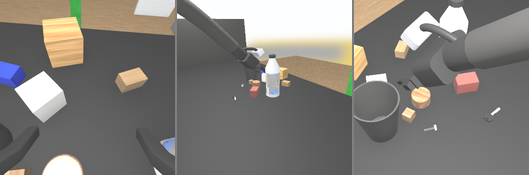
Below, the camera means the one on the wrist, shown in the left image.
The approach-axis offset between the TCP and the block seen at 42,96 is 1.8 inches.
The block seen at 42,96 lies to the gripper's left.
